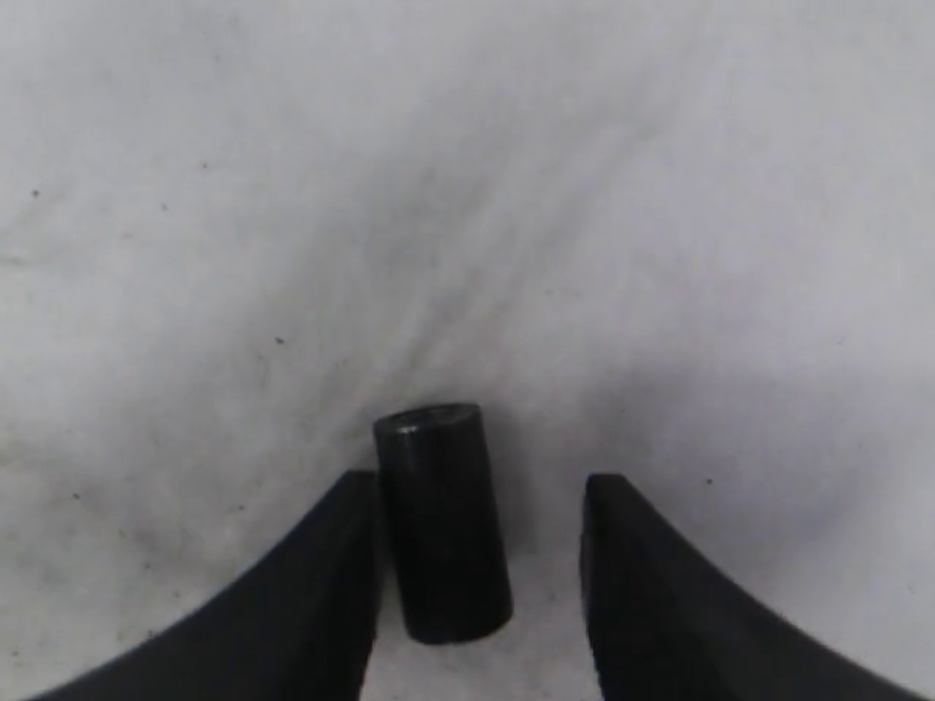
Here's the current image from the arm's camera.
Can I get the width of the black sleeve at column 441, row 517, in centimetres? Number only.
1.8
